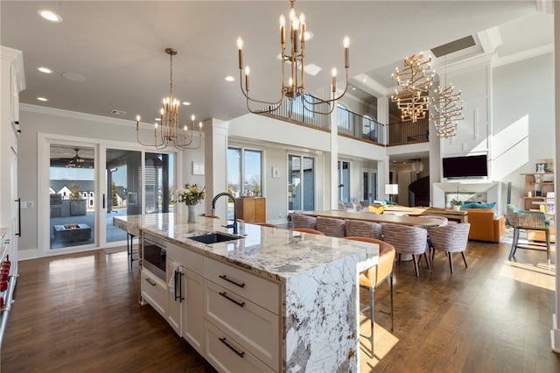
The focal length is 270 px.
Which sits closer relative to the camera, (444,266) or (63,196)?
(444,266)

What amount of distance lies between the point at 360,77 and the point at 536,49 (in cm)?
485

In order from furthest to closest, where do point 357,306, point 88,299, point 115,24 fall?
point 88,299 → point 115,24 → point 357,306

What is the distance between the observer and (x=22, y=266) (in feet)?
13.7

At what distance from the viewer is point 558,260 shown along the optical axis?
202cm

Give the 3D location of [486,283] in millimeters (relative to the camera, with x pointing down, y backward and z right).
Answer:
(1225, -3412, 2612)

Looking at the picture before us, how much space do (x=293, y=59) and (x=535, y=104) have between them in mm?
9417

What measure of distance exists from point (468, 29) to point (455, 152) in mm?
7371

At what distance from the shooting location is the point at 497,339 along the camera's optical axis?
85.2 inches

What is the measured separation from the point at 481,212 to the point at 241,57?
6.19m

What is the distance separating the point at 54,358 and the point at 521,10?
15.0 feet

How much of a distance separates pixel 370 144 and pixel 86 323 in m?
10.2

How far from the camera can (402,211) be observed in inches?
261

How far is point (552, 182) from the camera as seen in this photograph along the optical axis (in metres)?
7.17

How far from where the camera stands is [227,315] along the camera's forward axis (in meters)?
1.55

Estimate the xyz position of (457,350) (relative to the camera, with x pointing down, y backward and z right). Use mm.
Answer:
(1233, -2023, 1332)

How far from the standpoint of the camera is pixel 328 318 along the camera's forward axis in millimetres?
1403

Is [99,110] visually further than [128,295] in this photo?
Yes

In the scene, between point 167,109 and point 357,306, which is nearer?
point 357,306

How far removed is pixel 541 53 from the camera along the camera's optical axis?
7664 mm

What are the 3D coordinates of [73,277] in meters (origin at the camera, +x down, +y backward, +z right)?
(1.25, -3.67, -2.82)

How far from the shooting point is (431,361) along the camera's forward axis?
1908 mm

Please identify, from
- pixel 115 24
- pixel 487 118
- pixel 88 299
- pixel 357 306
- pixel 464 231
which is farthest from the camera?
pixel 487 118
